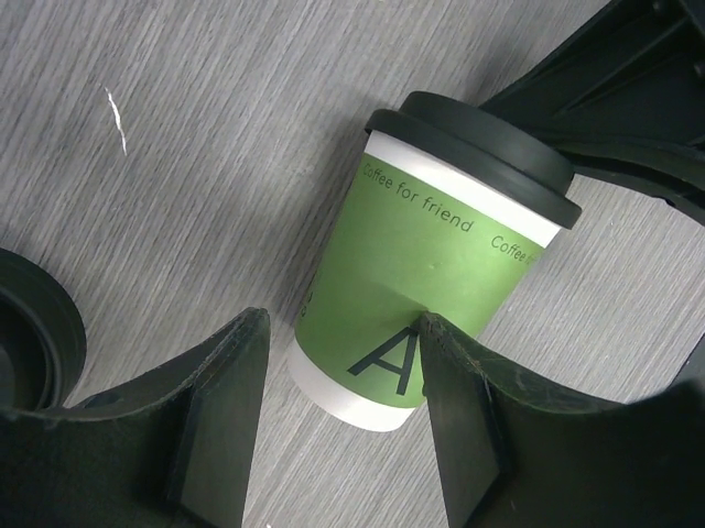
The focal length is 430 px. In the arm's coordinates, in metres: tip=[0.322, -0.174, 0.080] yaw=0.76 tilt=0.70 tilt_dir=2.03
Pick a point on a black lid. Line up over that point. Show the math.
Black lid: pixel (448, 129)
Spot straight below the gripper: (337, 310)
Offset right in the image: about 0.034 m
Offset up in the image: about 0.064 m
Image right, in the arm's axes = (cos(yaw), sin(yaw)) = (cos(0.76), sin(0.76)) = (0.725, 0.689)
Image up, in the arm's axes = (-sin(yaw), cos(yaw)) = (-0.689, 0.725)
Move = offset right * image right + offset up * image up = 0.034 * (0.725, 0.689) + 0.064 * (-0.689, 0.725) = (-0.019, 0.070) m
New position = tip + move = (0.322, -0.174) + (-0.019, 0.070) = (0.303, -0.104) m
Length of the move = sqrt((-0.019)^2 + 0.070^2) = 0.073 m
Lined up before the move (within 0.02 m)? 0.073 >= 0.02, so no
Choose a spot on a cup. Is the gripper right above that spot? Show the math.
Cup: pixel (456, 202)
Spot straight below the gripper: (337, 310)
Offset right in the image: about 0.035 m
Offset up in the image: about 0.040 m
Image right, in the arm's axes = (cos(yaw), sin(yaw)) = (cos(0.76), sin(0.76)) = (0.725, 0.689)
Image up, in the arm's axes = (-sin(yaw), cos(yaw)) = (-0.689, 0.725)
Move = offset right * image right + offset up * image up = 0.035 * (0.725, 0.689) + 0.040 * (-0.689, 0.725) = (-0.002, 0.053) m
New position = tip + move = (0.322, -0.174) + (-0.002, 0.053) = (0.320, -0.121) m
Length of the move = sqrt((-0.002)^2 + 0.053^2) = 0.053 m
Lined up (within 0.02 m)? 0.053 >= 0.02, so no
